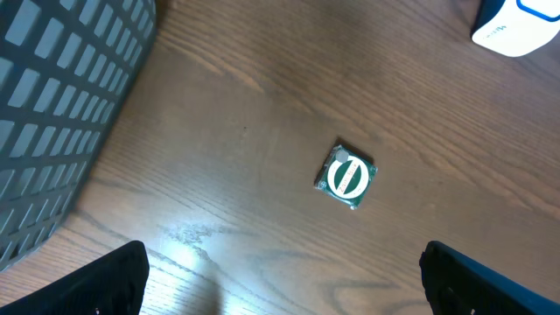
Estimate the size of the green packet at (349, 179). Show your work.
Physical size ≈ 6.5 cm
Opposite edges: (325, 164), (366, 189)
Apparent size = √((366 − 325)² + (189 − 164)²) = 48 px
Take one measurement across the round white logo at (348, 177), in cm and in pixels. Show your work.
Physical size ≈ 5.6 cm
Opposite edges: (328, 184), (367, 172)
Apparent size = √((367 − 328)² + (184 − 172)²) = 41 px
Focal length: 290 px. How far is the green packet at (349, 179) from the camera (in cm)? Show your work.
Depth = focal length × physical size / apparent size = 290 × 6.5 / 48 = 39.3 cm
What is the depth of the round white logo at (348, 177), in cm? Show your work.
Depth = focal length × physical size / apparent size = 290 × 5.6 / 41 = 39.6 cm
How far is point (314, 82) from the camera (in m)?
0.40
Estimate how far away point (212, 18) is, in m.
0.38
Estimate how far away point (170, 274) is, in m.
0.37
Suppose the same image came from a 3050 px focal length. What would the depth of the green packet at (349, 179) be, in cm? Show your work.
Depth = focal length × physical size / apparent size = 3050 × 6.5 / 48 = 413.0 cm
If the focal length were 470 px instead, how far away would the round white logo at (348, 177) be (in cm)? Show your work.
Depth = focal length × physical size / apparent size = 470 × 5.6 / 41 = 64.2 cm
